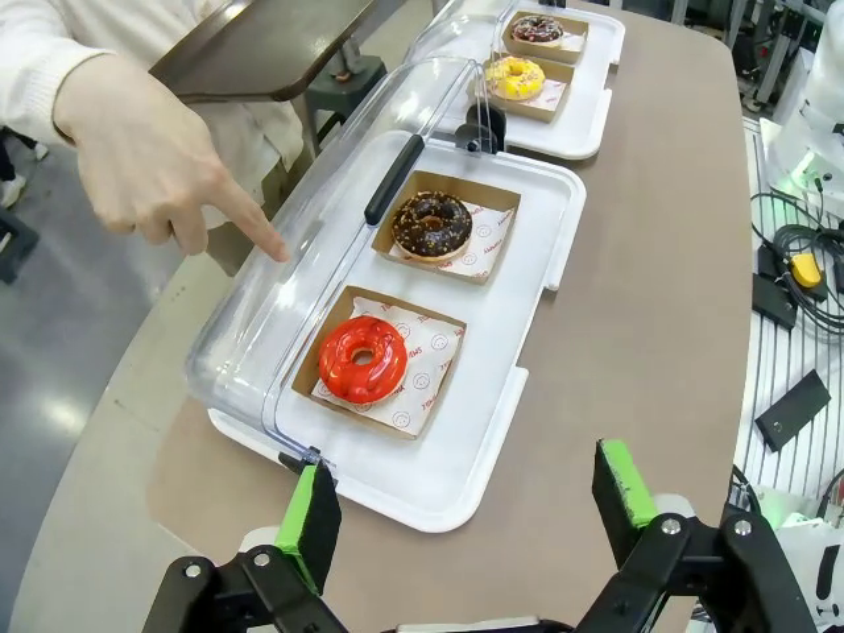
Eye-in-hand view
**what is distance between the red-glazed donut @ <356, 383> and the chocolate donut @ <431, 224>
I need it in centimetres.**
~21.3 cm

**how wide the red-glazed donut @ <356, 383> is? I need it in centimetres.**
~8.7 cm

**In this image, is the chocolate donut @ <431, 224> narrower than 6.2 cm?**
no

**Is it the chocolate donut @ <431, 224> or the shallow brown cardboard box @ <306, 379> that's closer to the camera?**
the shallow brown cardboard box

